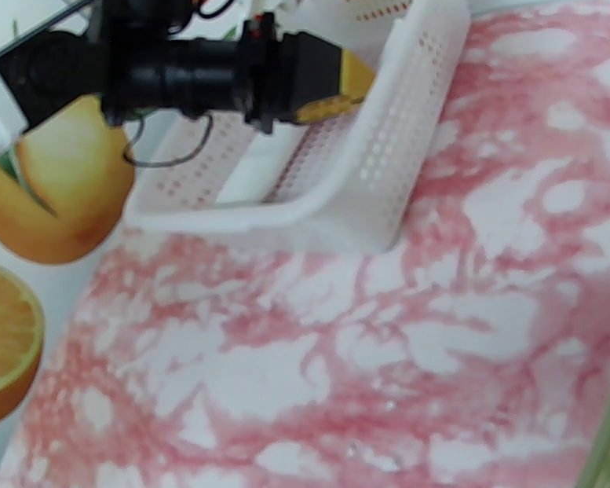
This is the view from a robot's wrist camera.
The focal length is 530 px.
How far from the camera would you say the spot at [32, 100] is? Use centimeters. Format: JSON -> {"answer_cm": 30.4}
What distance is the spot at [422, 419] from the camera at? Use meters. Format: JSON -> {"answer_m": 0.283}
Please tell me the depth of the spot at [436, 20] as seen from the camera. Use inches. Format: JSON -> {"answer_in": 15.0}
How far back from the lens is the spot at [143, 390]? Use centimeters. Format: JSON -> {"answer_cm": 47.1}
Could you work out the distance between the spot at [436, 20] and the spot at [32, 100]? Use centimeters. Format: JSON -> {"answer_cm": 30.5}
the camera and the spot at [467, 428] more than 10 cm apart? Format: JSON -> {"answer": true}
